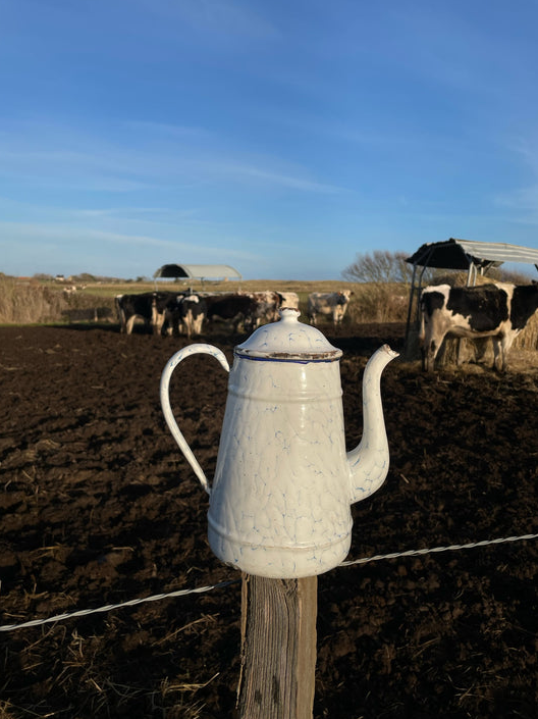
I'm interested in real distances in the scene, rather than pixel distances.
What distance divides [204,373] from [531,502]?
5599mm

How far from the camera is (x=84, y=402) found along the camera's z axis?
622 centimetres

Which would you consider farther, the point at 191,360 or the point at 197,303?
the point at 197,303

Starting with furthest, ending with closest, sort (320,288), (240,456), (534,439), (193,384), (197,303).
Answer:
(320,288) > (197,303) > (193,384) > (534,439) > (240,456)

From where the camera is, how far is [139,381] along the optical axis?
24.7ft

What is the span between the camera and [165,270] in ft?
69.3

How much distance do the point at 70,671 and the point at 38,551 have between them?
1.02 metres

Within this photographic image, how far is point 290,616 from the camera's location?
1.21 m

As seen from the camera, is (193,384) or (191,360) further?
(191,360)

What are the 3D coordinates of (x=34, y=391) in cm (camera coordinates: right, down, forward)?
(-320, 43, 690)

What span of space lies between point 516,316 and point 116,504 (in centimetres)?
673

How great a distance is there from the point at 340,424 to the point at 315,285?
4737cm

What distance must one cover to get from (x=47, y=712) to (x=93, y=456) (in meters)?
2.67

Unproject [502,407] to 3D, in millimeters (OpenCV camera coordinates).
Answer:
(2733, 559, 5922)

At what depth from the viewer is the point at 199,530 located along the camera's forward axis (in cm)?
311

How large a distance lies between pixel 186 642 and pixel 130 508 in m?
1.38

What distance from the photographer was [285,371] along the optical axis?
1.15m

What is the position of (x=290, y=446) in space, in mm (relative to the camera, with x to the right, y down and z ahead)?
(50, 198, 1159)

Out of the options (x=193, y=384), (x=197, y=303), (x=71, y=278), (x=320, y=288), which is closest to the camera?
(x=193, y=384)

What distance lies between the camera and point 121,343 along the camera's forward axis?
1248 cm

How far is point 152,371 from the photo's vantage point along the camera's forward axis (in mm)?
8405

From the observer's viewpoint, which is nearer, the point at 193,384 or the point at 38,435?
the point at 38,435

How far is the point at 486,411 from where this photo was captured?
576 centimetres
